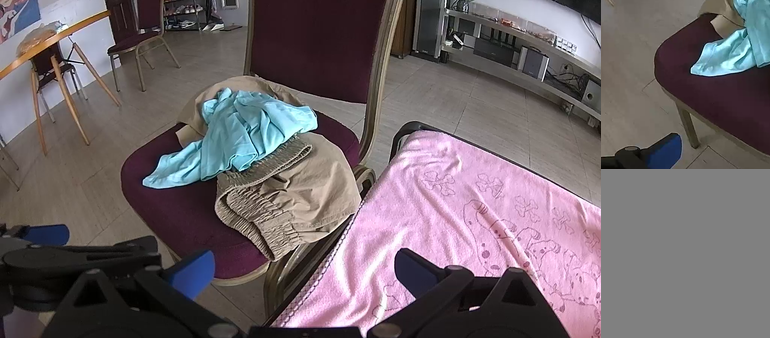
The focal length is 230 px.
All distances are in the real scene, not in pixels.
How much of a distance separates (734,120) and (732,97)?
0.04 metres

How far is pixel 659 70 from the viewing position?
0.47 m

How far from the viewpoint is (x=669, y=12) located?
5.134 ft

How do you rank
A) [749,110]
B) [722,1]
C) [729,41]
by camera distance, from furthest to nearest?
[722,1], [729,41], [749,110]

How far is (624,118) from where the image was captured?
1.02 m

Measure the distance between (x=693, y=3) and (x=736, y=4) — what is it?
1165mm

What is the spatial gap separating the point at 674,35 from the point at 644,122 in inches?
21.40

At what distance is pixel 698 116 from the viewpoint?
0.41m

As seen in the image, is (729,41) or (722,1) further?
(722,1)

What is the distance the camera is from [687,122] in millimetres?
713

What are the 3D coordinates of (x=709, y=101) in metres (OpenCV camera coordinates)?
(0.037, 0.027, 0.368)

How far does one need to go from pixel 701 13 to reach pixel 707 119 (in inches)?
11.87

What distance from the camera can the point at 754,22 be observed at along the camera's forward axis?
41.4cm

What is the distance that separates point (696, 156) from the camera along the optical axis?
784mm

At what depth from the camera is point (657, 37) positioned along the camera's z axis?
138.9 centimetres

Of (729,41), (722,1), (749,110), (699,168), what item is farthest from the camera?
(699,168)

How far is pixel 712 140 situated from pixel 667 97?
0.31 m

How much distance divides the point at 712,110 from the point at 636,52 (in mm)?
1055

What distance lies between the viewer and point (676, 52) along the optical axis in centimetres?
47.3

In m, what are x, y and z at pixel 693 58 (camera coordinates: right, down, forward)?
(0.015, -0.050, 0.443)

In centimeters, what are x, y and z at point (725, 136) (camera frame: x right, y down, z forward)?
(6.2, 8.3, 36.5)

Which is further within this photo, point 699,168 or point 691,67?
point 699,168
